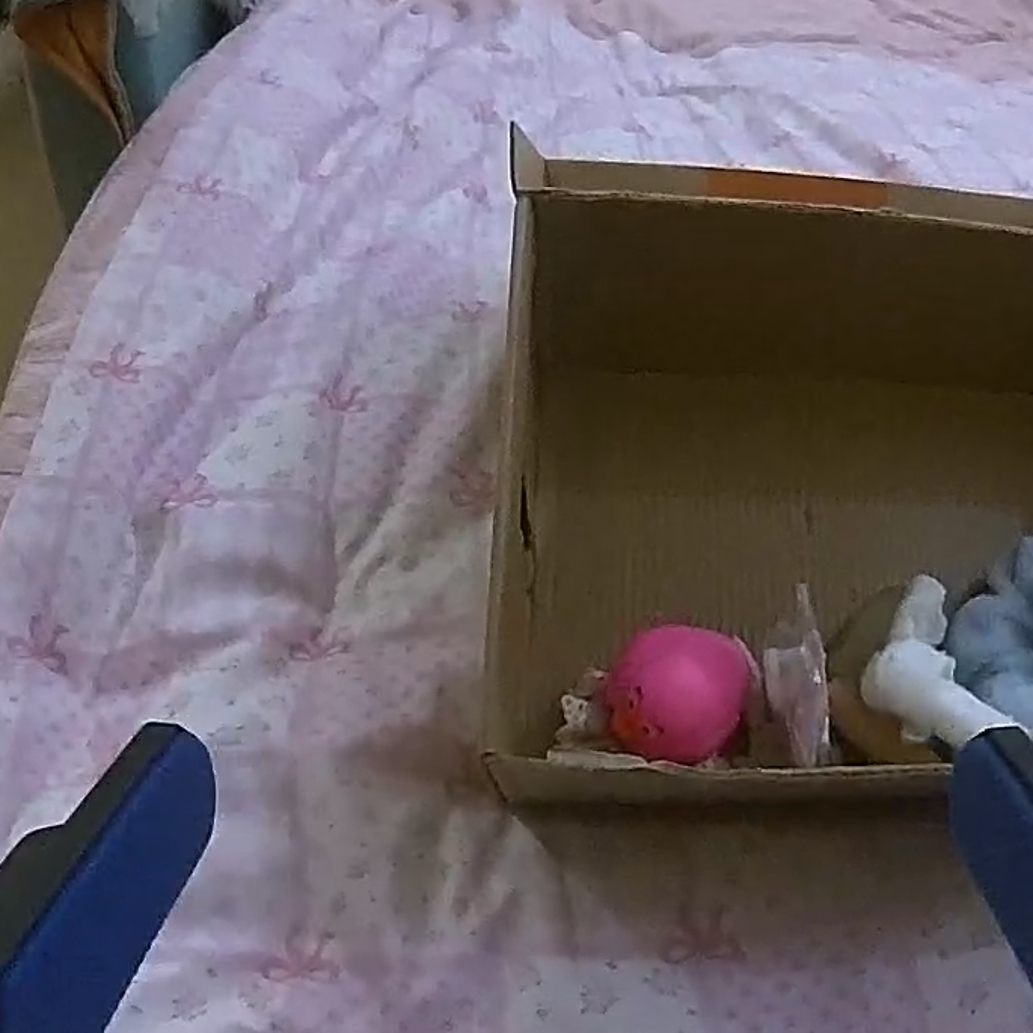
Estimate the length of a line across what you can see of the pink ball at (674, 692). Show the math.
Physical span ≈ 4.6 cm
Opposite edges: (610, 671), (745, 716)
Span in the image = √((745 − 610)² + (716 − 671)²) = 142 px
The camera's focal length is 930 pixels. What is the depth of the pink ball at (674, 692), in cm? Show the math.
Distance = focal length × physical span ÷ span in the image = 930 × 4.6 ÷ 142 = 30.1 cm
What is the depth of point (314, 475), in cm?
38.3
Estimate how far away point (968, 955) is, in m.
0.251
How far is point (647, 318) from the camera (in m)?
0.350
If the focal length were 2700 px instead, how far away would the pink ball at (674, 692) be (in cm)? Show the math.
Distance = focal length × physical span ÷ span in the image = 2700 × 4.6 ÷ 142 = 87.5 cm
